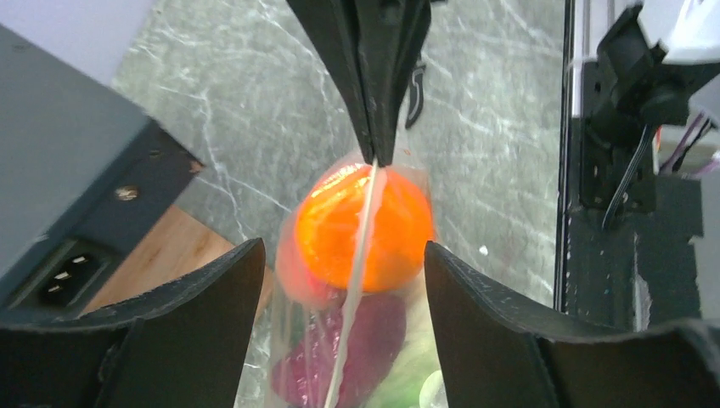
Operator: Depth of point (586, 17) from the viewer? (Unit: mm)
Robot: 489
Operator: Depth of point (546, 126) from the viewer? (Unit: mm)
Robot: 442
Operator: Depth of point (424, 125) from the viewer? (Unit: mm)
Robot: 474
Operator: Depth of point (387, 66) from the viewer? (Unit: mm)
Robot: 147
